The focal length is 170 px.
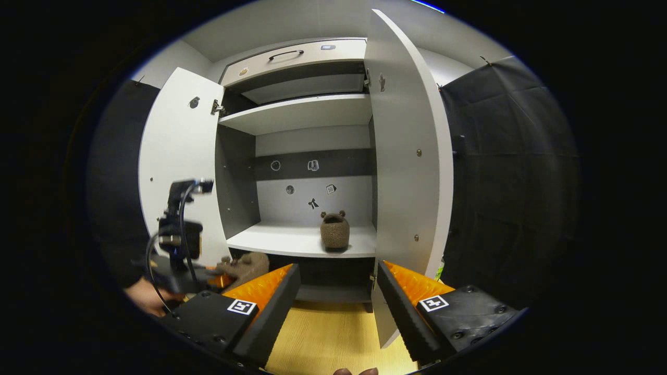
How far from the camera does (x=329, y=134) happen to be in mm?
660

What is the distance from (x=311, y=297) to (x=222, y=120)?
68.8 centimetres

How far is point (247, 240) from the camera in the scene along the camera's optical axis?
0.476m

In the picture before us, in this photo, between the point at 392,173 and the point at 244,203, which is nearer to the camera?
the point at 392,173

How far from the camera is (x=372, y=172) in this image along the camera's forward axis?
0.621 meters

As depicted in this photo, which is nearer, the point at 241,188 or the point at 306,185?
the point at 241,188

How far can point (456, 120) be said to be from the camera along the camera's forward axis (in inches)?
30.03

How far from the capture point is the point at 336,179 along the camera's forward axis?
678mm

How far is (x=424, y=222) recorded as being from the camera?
0.145 meters

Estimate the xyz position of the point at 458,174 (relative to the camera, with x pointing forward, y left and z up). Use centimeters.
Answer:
(81.5, -76.3, 11.7)

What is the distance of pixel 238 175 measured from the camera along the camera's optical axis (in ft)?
1.823

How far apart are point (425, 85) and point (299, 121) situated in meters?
0.504

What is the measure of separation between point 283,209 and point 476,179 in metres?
1.023

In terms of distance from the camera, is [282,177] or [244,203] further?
[282,177]

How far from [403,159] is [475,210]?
2.825ft

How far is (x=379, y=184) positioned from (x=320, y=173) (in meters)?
0.366

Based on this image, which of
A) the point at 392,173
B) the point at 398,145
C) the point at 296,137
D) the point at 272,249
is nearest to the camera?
the point at 398,145

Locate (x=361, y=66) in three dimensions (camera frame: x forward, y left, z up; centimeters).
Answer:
(35.3, -8.1, 41.7)

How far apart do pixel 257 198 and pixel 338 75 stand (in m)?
0.666

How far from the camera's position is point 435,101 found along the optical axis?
4.20 inches

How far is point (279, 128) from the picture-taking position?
605 millimetres

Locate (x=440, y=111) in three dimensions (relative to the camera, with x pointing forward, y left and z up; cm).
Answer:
(10.8, -9.2, 7.9)

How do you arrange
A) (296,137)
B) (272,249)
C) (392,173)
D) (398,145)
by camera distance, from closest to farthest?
1. (398,145)
2. (392,173)
3. (272,249)
4. (296,137)
